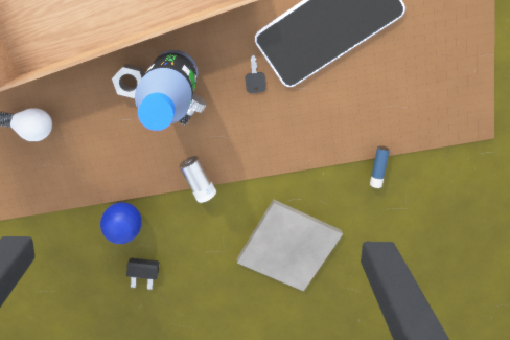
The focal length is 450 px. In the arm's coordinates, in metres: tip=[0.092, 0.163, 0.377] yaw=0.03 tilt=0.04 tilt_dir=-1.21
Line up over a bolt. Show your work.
Bolt: at (195, 105)
Where the gripper would land: (222, 25)
Gap right in the picture ~ -0.030 m
Gap up in the picture ~ -0.084 m
Picture right, in the arm's axes = (cos(yaw), sin(yaw)) = (cos(0.03), sin(0.03)) = (1.000, 0.030)
Picture up, in the arm's axes = (-sin(yaw), cos(yaw)) = (-0.030, 1.000)
Move = gap right * picture right + gap up * picture up = -0.030 * (1.000, 0.030) + (-0.084) * (-0.030, 1.000) = (-0.027, -0.085) m
Target = tip + move = (0.092, 0.163) + (-0.027, -0.085) = (0.065, 0.078) m
Length of the move = sqrt((-0.027)**2 + (-0.085)**2) = 0.089 m
Lined up already (within 0.02 m)? 0.089 >= 0.02, so no
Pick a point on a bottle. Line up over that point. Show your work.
Bottle: at (166, 90)
Where the gripper would land: (222, 25)
Gap right in the picture ~ -0.047 m
Gap up in the picture ~ -0.040 m
Picture right, in the arm's axes = (cos(yaw), sin(yaw)) = (cos(0.03), sin(0.03)) = (1.000, 0.030)
Picture up, in the arm's axes = (-sin(yaw), cos(yaw)) = (-0.030, 1.000)
Move = gap right * picture right + gap up * picture up = -0.047 * (1.000, 0.030) + (-0.040) * (-0.030, 1.000) = (-0.046, -0.041) m
Target = tip + move = (0.092, 0.163) + (-0.046, -0.041) = (0.046, 0.122) m
Length of the move = sqrt((-0.046)**2 + (-0.041)**2) = 0.062 m
Lined up already (within 0.02 m)? 0.062 >= 0.02, so no
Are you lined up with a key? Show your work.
Key: at (255, 78)
Where the gripper would land: (222, 25)
Gap right in the picture ~ 0.037 m
Gap up in the picture ~ -0.059 m
Picture right, in the arm's axes = (cos(yaw), sin(yaw)) = (cos(0.03), sin(0.03)) = (1.000, 0.030)
Picture up, in the arm's axes = (-sin(yaw), cos(yaw)) = (-0.030, 1.000)
Move = gap right * picture right + gap up * picture up = 0.037 * (1.000, 0.030) + (-0.059) * (-0.030, 1.000) = (0.039, -0.058) m
Target = tip + move = (0.092, 0.163) + (0.039, -0.058) = (0.131, 0.105) m
Length of the move = sqrt(0.039**2 + (-0.058)**2) = 0.070 m
Lined up (within 0.02 m)? 0.070 >= 0.02, so no
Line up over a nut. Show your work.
Nut: at (120, 84)
Where the gripper would land: (222, 25)
Gap right in the picture ~ -0.114 m
Gap up in the picture ~ -0.065 m
Picture right, in the arm's axes = (cos(yaw), sin(yaw)) = (cos(0.03), sin(0.03)) = (1.000, 0.030)
Picture up, in the arm's axes = (-sin(yaw), cos(yaw)) = (-0.030, 1.000)
Move = gap right * picture right + gap up * picture up = -0.114 * (1.000, 0.030) + (-0.065) * (-0.030, 1.000) = (-0.112, -0.068) m
Target = tip + move = (0.092, 0.163) + (-0.112, -0.068) = (-0.020, 0.095) m
Length of the move = sqrt((-0.112)**2 + (-0.068)**2) = 0.131 m
Lined up already (within 0.02 m)? 0.131 >= 0.02, so no
